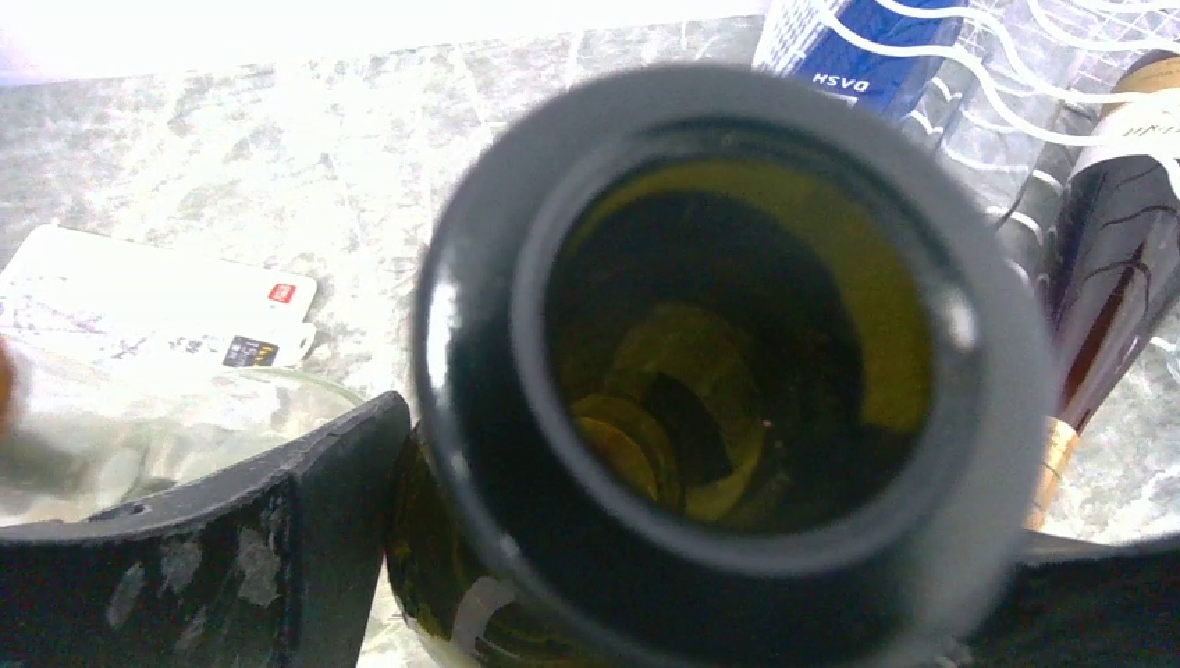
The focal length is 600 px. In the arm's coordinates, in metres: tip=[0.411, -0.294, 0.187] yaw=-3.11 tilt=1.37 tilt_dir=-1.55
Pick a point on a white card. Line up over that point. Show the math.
White card: at (153, 299)
Going straight down, the gripper lands at: (554, 529)
Gap right in the image ≈ -0.231 m
Gap up in the image ≈ 0.118 m
Image right, in the arm's axes = (cos(yaw), sin(yaw)) = (cos(-3.11), sin(-3.11)) = (-1.000, -0.032)
Image up, in the arm's axes = (-sin(yaw), cos(yaw)) = (0.032, -1.000)
Move = gap right × image right + gap up × image up = -0.231 × (-1.000, -0.032) + 0.118 × (0.032, -1.000) = (0.235, -0.111) m
Target = tip + move = (0.411, -0.294) + (0.235, -0.111) = (0.646, -0.405) m
Distance to move = √(0.235² + (-0.111)²) = 0.260 m
Already lined up (within 0.02 m)? 0.260 ≥ 0.02, so no
